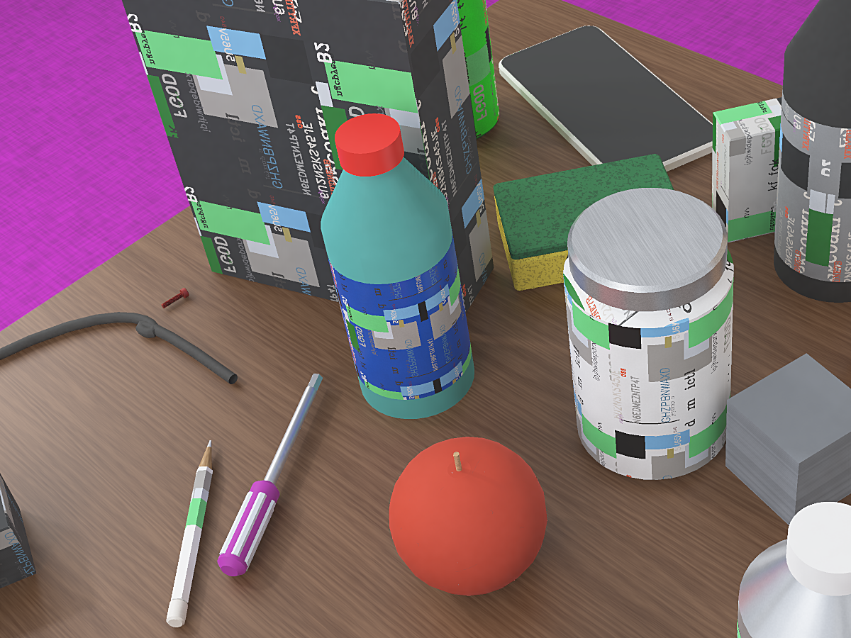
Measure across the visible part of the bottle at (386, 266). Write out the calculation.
Real size ≈ 6.0 cm
Endpoints: (332, 276), (455, 255)
Size in the image = √((455 - 332)² + (276 - 255)²) = 125 px
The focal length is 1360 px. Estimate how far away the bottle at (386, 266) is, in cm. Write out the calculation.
Distance = focal length · real size / size in the image = 1360 · 6.0 / 125 = 65.3 cm
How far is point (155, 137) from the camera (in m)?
2.076
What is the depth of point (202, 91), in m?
0.703
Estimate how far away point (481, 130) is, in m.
0.860
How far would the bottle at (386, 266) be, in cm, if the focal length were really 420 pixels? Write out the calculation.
Distance = focal length · real size / size in the image = 420 · 6.0 / 125 = 20.2 cm
